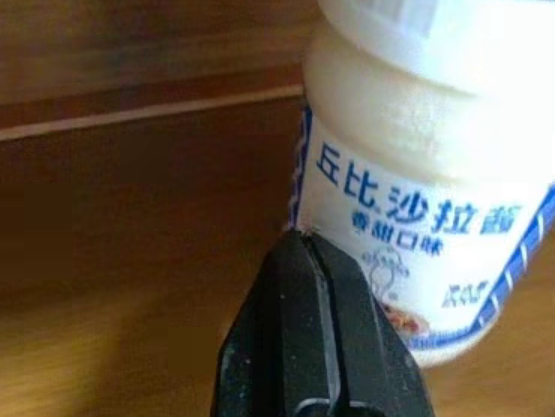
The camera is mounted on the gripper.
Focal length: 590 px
I want to know how far point <285, 258> is from the camera. I need it in centimetres.
about 9.3 cm

At what distance from the camera does point <494, 26> appear? I need it in centimetres.
about 7.7 cm

What's the distance to point <320, 83> from the camera position? I need it in centimetres.
about 9.3 cm

